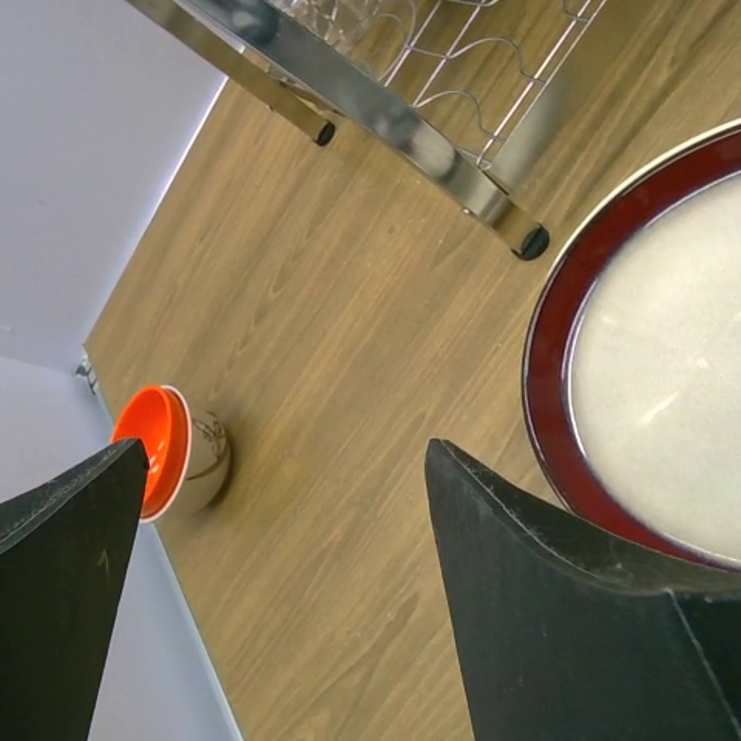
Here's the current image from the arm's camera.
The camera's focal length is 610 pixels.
Which way does the orange bowl @ (145, 423) need to move, left or right, to be horizontally centred in the photo?
A) right
B) left
A) right
When the plate @ (661, 394) is moved to the orange bowl @ (145, 423), does it go right or left in the photo?
A) left
B) right
A) left
Will the fingertips go beyond the plate @ (661, 394) if the gripper is pushed forward 40 millimeters?
A) No
B) Yes
A) No
To get to the plate @ (661, 394), which way along the depth axis does the orange bowl @ (145, 423) move, closer to the camera or farther from it?
A) farther
B) closer
B) closer
